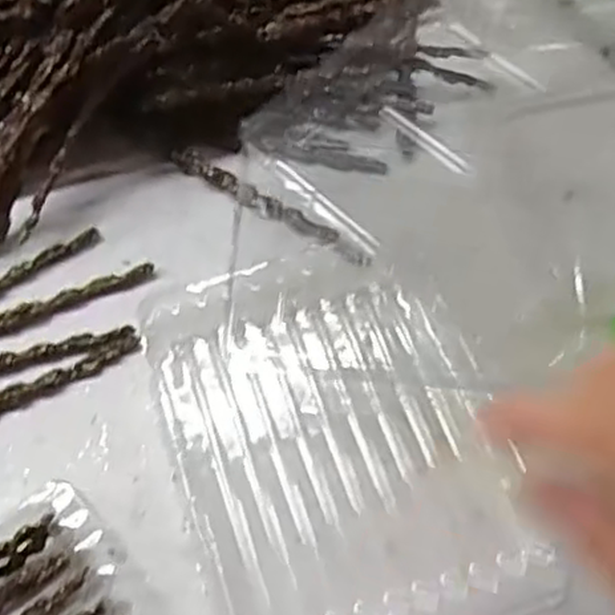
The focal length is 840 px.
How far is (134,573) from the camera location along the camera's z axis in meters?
0.35

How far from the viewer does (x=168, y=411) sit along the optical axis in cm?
38.8

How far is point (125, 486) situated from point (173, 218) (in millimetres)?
147

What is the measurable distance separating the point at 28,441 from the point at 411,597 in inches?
7.23

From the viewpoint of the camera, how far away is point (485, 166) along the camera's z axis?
0.47 m

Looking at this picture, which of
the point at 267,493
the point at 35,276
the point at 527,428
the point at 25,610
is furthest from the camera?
the point at 35,276

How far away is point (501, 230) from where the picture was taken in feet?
1.48

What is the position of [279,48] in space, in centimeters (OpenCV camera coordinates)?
(-1.6, -14.3, 46.1)

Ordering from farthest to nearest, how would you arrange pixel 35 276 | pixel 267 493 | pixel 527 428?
pixel 35 276, pixel 267 493, pixel 527 428

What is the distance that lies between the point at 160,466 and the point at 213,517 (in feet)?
0.11

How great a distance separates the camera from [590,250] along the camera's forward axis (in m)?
0.44

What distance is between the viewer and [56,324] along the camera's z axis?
407 mm

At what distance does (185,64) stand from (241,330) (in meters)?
0.15

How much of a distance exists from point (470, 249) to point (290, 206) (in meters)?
0.10

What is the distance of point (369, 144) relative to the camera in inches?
18.43

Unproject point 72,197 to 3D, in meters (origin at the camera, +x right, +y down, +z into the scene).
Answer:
(-0.128, -0.060, 0.451)

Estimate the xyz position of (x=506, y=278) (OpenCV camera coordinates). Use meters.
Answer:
(0.102, -0.015, 0.436)

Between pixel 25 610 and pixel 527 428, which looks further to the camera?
pixel 25 610

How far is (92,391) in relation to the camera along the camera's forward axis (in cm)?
39.3

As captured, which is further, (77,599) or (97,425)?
(97,425)

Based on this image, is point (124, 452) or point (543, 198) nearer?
point (124, 452)

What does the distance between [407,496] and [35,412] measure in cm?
17.5

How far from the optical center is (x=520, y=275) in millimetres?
436
